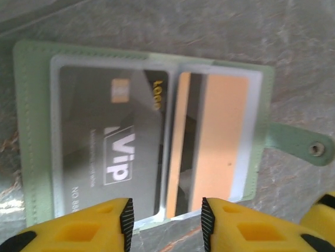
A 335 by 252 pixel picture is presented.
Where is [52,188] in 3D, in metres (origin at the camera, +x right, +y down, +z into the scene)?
(-0.056, 0.030, 0.111)

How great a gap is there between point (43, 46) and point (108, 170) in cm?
6.6

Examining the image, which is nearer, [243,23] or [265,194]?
[243,23]

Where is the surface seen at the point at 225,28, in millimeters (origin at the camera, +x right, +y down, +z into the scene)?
(36, -60, 142)

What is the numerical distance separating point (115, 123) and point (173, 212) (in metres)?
0.066

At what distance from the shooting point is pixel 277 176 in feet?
0.703

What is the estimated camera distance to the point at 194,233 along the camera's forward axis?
17.3 centimetres

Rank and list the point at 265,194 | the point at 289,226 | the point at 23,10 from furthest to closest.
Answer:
the point at 265,194 → the point at 23,10 → the point at 289,226

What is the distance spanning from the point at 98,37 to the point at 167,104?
0.048 metres

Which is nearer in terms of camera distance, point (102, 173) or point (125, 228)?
point (125, 228)

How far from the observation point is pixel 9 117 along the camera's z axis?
95 millimetres

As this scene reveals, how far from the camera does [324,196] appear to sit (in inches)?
4.57

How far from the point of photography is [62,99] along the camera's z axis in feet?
0.340

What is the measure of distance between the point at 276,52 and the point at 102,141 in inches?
5.51

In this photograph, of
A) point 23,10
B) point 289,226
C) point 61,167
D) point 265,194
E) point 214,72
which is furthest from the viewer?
point 265,194

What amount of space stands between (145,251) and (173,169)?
2.48 inches

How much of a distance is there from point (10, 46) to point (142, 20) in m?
0.059

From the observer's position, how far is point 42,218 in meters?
0.112

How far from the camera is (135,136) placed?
0.412 ft

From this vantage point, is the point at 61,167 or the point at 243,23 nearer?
the point at 61,167

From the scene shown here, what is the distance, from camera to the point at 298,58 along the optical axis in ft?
0.612

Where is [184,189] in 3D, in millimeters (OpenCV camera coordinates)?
(10, 38, 142)

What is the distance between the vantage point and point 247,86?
0.156 meters
